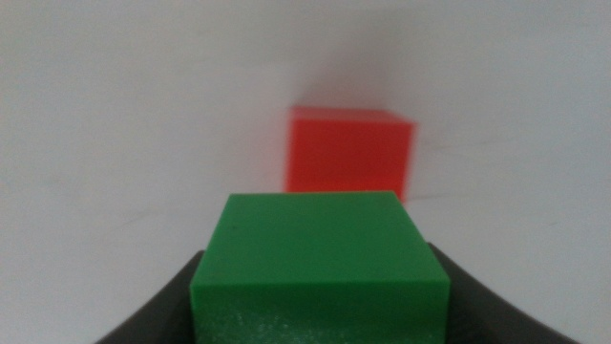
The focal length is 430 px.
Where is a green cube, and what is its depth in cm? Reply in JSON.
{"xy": [319, 272], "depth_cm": 9.3}
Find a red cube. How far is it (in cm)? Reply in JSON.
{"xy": [350, 146], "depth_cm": 17.7}
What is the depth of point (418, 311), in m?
0.091
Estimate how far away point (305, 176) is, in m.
0.179
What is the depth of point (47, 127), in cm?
20.6
